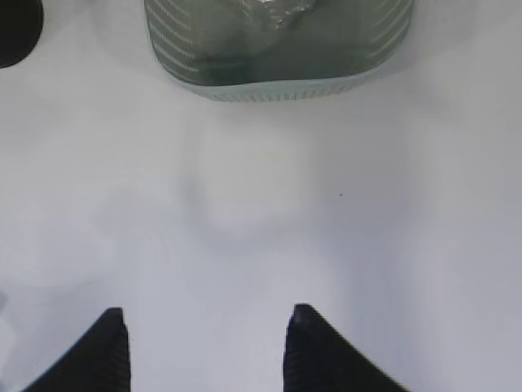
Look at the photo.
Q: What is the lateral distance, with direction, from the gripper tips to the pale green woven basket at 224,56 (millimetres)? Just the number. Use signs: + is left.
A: -21
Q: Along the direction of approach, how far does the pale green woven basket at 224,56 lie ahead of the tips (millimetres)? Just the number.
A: 283
